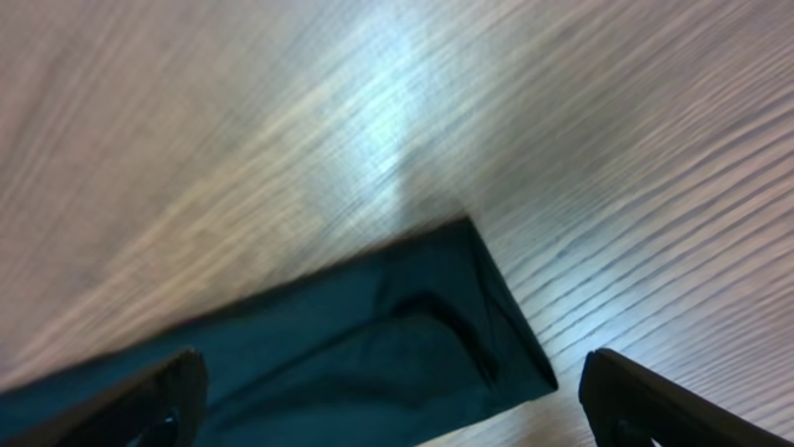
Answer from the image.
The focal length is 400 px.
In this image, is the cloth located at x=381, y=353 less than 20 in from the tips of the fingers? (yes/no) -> yes
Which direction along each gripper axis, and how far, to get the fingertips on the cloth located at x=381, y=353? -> left: 0.3 in, down: 4.7 in, forward: 5.3 in
